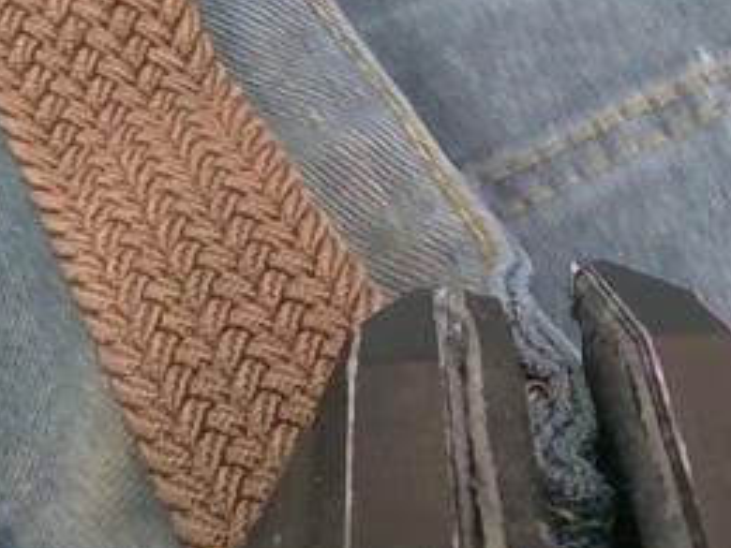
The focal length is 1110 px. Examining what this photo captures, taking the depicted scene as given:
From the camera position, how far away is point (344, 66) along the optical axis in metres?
0.119

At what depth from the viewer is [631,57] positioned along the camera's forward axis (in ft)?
0.405

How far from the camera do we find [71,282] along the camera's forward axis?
106mm

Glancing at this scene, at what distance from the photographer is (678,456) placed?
6.5cm

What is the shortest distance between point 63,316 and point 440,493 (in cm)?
5.9

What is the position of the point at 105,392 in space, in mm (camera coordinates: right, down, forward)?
(-24, 11, 105)

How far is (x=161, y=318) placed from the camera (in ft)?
0.333

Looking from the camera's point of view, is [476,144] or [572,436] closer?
[572,436]

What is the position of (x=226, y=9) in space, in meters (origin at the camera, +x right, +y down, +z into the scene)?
(-0.015, -0.029, 0.121)

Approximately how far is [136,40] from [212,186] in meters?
0.020

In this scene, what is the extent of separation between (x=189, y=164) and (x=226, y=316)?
0.056 ft

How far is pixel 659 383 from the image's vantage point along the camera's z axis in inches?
2.77

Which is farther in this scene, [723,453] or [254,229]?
[254,229]

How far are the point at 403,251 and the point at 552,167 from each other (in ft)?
0.077

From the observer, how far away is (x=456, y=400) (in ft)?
0.233

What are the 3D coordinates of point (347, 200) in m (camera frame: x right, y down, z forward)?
(-0.002, -0.007, 0.109)

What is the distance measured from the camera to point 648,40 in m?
0.124

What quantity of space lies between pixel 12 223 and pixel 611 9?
7.1cm

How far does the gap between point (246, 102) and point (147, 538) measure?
43mm

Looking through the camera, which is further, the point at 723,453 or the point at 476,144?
the point at 476,144

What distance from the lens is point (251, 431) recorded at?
9.5cm
